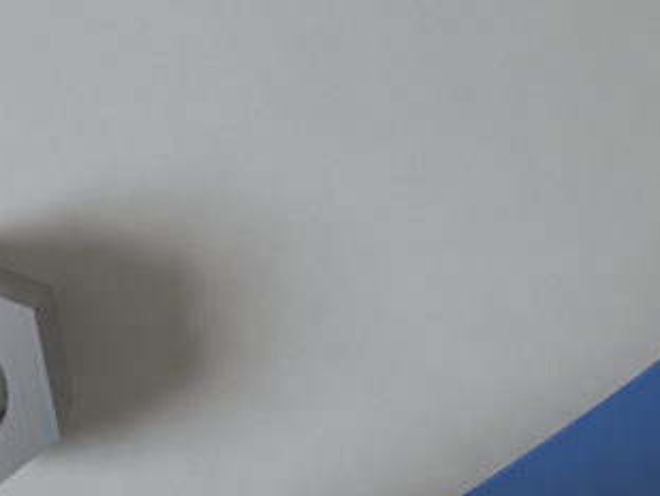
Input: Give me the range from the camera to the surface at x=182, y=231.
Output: The surface at x=182, y=231 sits about 10.2 cm away.
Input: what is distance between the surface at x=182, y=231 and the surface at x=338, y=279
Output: It comes to 2.0 cm.
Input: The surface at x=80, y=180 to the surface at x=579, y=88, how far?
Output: I'd say 6.4 cm.
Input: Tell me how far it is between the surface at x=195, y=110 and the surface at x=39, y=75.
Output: Approximately 1.9 cm.
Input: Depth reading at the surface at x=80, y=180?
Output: Its depth is about 9.9 cm.
